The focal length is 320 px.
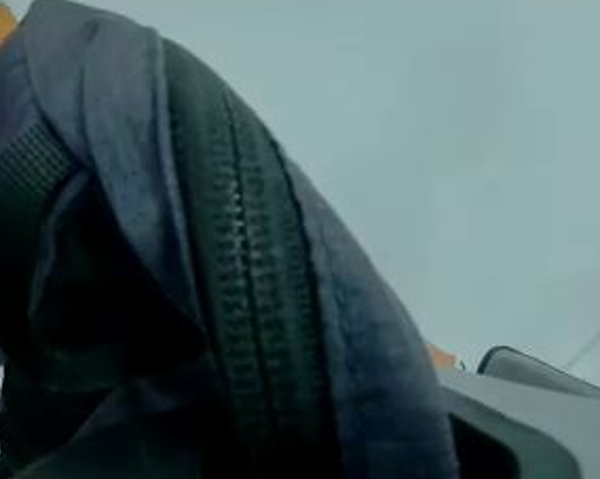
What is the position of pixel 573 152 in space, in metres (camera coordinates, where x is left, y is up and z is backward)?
(-0.703, 0.218, -0.616)

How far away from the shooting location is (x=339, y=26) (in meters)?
0.54

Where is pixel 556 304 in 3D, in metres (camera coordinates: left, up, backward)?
(-0.831, -0.241, -0.836)

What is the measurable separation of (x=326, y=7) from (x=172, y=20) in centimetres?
30.0

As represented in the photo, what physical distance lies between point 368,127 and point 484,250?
17.71 inches

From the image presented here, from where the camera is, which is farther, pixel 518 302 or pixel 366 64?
pixel 518 302

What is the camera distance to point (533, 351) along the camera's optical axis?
93.0cm

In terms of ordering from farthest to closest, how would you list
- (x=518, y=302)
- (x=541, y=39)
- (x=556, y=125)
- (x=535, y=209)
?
(x=518, y=302) > (x=535, y=209) > (x=556, y=125) > (x=541, y=39)

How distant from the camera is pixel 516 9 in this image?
48.5cm

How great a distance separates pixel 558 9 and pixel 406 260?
0.73m

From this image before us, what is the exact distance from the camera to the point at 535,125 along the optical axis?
1.952 ft

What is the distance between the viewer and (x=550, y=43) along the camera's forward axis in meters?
0.51

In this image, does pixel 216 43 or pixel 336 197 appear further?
pixel 336 197

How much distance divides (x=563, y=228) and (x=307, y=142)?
753 mm

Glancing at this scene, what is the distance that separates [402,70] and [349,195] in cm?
28.9

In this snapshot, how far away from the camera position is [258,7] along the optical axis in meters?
0.52

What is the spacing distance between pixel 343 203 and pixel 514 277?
0.56 metres

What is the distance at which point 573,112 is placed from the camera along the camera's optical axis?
0.57 meters

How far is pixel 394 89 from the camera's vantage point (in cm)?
58.5

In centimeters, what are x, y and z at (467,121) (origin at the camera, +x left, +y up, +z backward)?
(-36.4, 26.1, -60.4)

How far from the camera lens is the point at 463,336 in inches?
34.18

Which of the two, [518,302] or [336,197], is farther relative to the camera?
[518,302]

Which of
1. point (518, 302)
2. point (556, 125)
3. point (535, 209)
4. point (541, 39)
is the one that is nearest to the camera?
point (541, 39)
